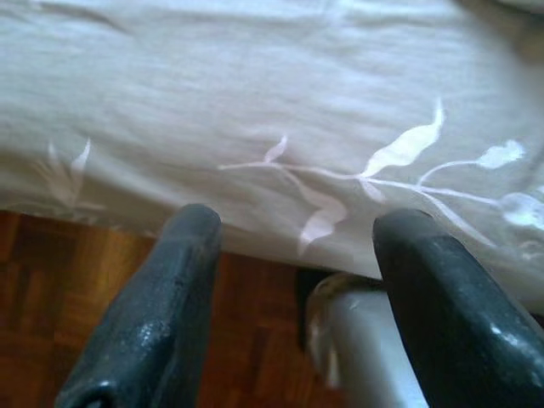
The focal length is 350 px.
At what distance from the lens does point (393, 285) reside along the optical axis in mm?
92

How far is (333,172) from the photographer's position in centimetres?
21.9

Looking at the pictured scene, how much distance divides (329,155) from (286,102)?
1.74 inches

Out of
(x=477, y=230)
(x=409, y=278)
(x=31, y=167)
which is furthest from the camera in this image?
(x=31, y=167)

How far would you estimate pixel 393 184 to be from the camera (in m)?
0.216

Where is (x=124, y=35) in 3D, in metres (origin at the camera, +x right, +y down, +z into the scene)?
(-0.100, -0.114, 0.228)

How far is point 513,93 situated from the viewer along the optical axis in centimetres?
21.5

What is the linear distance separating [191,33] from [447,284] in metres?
0.224

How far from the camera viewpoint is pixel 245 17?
8.83 inches

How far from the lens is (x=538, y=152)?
0.694 ft

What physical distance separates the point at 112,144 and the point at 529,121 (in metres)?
0.272

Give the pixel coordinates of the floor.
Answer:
(50, 331)

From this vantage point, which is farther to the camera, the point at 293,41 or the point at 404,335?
the point at 293,41

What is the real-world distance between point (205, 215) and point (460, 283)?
0.062 meters

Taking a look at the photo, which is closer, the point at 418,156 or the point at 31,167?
the point at 418,156

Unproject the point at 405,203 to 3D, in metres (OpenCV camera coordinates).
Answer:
(0.084, 0.000, 0.217)

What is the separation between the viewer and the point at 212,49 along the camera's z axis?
224 mm

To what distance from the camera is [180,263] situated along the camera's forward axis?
6.6 centimetres
